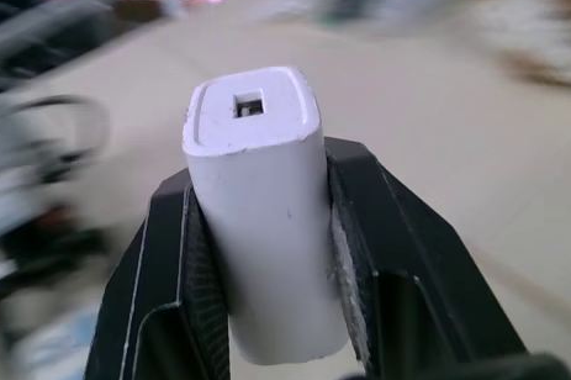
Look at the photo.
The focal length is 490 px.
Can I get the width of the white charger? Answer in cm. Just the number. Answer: 2
